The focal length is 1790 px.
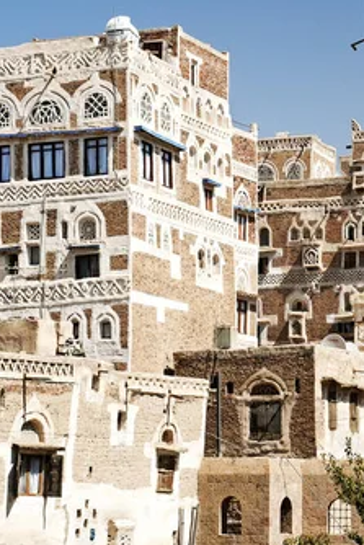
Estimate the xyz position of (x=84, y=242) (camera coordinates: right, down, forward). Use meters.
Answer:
(-2.68, -0.83, 49.04)

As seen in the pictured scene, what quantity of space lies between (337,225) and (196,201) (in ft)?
54.4

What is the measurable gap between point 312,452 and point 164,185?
1135cm

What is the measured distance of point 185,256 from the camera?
51766 millimetres

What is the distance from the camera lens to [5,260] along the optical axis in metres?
50.5

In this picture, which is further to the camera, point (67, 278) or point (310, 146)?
point (310, 146)

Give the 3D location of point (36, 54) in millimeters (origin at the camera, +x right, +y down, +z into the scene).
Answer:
(-4092, -6136, 50377)

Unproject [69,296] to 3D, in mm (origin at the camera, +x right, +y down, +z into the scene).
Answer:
(-3084, 647, 49145)

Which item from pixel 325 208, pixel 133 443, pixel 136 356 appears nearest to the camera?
pixel 133 443

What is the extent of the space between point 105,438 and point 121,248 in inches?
436

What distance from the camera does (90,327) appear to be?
48432 mm

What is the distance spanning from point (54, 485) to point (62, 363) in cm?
252

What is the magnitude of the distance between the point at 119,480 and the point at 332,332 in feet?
97.6

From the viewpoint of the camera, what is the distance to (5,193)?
50.6 m

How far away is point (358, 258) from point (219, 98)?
14.2 meters

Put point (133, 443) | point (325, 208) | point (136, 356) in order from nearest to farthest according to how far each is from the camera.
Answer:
point (133, 443) < point (136, 356) < point (325, 208)

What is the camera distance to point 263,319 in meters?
68.5

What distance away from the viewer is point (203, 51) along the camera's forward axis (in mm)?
54942

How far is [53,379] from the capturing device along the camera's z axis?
36.9 meters

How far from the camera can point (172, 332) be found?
50.2 meters

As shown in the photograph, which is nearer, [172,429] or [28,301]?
[172,429]

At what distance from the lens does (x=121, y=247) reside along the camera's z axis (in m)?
48.5

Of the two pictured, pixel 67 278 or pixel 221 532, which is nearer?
pixel 221 532
